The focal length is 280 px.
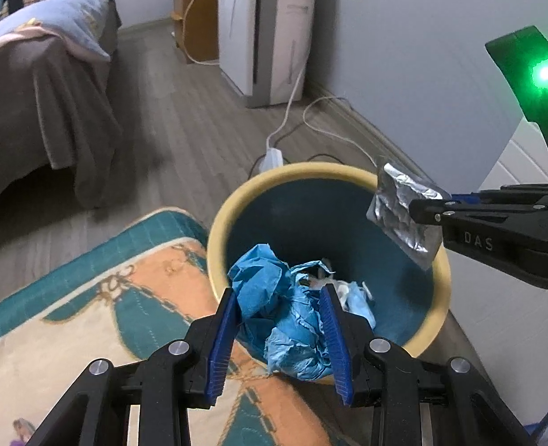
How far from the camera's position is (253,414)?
0.185 metres

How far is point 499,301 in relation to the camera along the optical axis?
0.359m

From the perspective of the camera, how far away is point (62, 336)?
0.682ft

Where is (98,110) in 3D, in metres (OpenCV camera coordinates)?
(-0.477, -0.305, 0.589)

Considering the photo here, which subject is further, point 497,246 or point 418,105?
point 418,105

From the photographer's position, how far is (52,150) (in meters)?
0.453

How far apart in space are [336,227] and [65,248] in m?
0.625

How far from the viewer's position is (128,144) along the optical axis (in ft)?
2.588

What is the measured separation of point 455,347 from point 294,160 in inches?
24.77

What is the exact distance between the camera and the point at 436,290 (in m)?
0.247

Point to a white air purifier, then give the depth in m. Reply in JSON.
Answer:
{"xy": [271, 30], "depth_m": 0.733}

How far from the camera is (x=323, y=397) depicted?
39.3cm

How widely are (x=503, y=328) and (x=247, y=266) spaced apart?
0.529m

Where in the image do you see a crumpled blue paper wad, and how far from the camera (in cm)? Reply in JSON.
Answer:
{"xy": [280, 312], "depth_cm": 11.5}

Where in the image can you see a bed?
(12, 88)

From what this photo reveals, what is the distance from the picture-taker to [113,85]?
111.7cm

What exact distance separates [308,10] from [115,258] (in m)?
0.918

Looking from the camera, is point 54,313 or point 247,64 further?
point 247,64

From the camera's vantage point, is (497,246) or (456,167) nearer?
(497,246)

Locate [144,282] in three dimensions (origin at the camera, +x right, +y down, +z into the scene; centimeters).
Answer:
(-13.2, 6.0, 25.4)

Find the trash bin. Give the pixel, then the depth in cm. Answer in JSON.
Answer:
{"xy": [231, 214], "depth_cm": 28.4}
